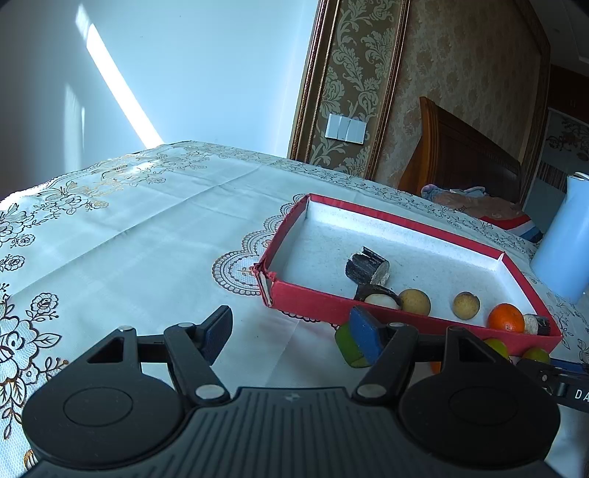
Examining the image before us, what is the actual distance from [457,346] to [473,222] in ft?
2.08

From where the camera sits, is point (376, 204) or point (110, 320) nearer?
point (110, 320)

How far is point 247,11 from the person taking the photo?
629mm

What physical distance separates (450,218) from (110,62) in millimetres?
1016

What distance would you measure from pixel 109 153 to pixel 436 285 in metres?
0.91

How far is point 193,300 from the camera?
19.7 cm

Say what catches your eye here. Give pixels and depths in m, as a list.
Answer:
- tray [305, 294]: 0.187 m
- flowered tablecloth [129, 239]: 0.247 m

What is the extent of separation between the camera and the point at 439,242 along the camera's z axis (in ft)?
1.12

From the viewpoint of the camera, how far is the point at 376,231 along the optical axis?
35.3cm

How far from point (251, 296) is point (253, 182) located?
0.29m

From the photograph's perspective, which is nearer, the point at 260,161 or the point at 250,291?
the point at 250,291

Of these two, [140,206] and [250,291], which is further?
[140,206]

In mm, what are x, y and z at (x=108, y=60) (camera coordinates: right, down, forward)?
(-546, -551, 545)

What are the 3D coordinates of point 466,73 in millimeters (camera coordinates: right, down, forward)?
(1003, -982, 1107)

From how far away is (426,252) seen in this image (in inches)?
13.40

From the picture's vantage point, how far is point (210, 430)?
0.05 metres

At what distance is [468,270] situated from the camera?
32.1 centimetres

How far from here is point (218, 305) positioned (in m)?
0.20
